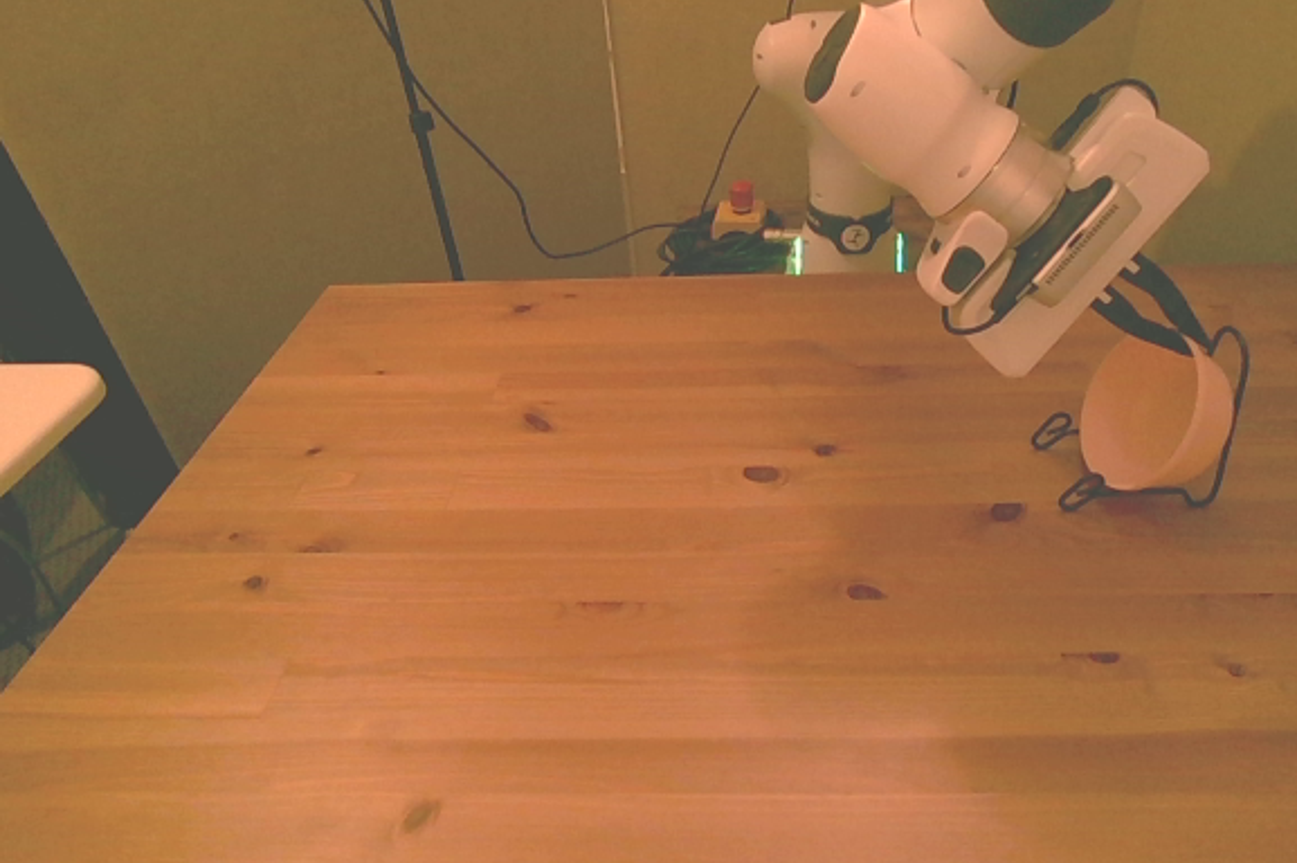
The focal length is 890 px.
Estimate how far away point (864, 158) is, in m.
0.59
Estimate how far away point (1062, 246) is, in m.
0.61
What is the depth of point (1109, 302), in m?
0.62
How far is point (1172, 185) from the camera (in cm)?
59.1
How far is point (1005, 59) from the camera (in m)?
0.59
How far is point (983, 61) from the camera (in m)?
0.59
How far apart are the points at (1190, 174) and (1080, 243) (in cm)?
8.1
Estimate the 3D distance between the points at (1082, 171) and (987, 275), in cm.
9.0
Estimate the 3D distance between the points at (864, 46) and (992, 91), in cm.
11.6
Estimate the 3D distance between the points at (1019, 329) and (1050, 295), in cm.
3.1
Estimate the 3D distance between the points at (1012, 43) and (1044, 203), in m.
0.10
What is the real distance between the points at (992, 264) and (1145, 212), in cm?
10.8
